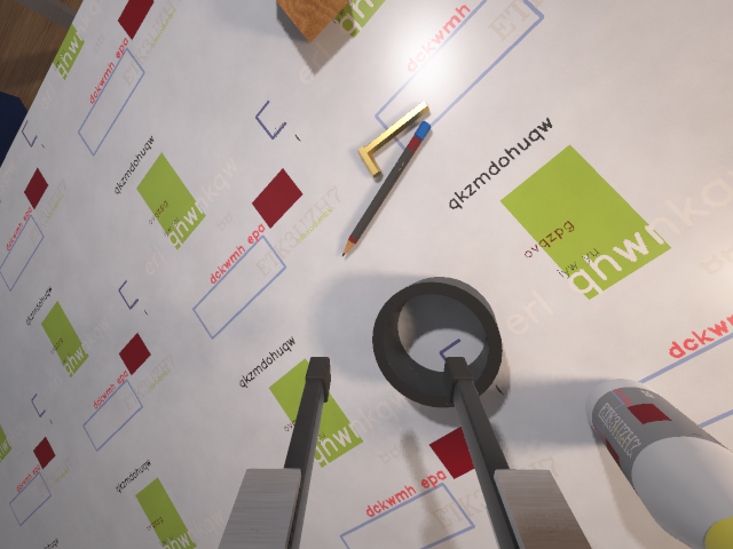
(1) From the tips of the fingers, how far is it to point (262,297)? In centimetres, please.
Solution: ~21.0 centimetres.
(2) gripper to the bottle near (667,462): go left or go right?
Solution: Right.
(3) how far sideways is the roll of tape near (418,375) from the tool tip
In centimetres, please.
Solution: Right 3.2 centimetres.
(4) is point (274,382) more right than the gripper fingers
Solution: No.
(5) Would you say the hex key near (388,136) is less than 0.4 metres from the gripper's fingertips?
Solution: Yes.
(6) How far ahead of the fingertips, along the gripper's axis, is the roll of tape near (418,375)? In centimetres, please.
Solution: ~7.1 centimetres.
